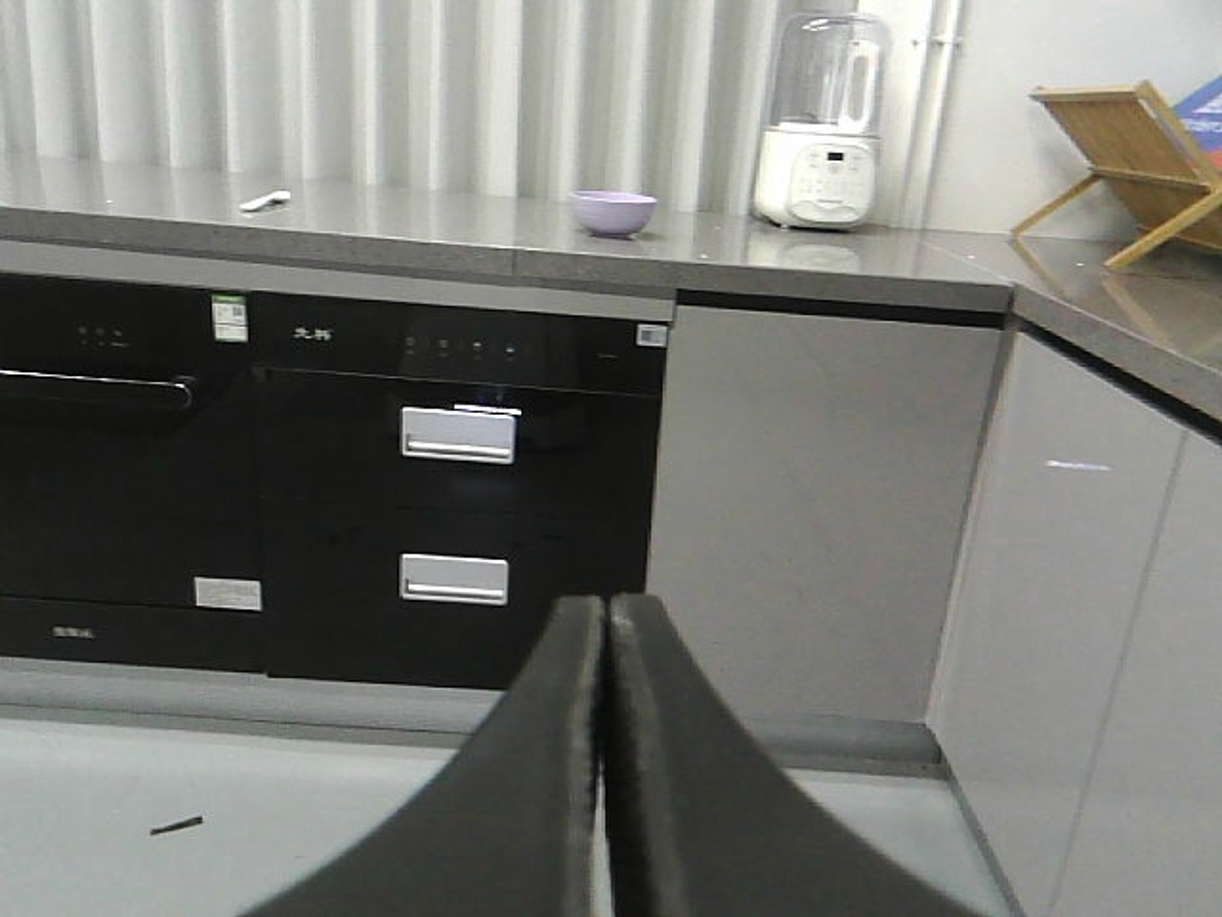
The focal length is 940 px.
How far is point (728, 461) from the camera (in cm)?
139.9
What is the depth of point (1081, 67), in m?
1.800
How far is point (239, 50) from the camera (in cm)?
181.5
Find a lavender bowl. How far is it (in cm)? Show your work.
Location: (611, 213)
Edges: (575, 214), (652, 214)
Size in the image = 652 - 575 = 77 px
Real size: about 11.5 cm
Distance from the camera = focal length * real size / size in the image = 940 * 11.5 / 77 = 140.4 cm
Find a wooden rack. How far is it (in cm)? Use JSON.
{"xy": [1127, 172], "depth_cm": 162.6}
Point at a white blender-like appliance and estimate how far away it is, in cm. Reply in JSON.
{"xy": [825, 125], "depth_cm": 170.3}
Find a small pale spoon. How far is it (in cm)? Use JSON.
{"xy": [264, 201], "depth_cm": 145.3}
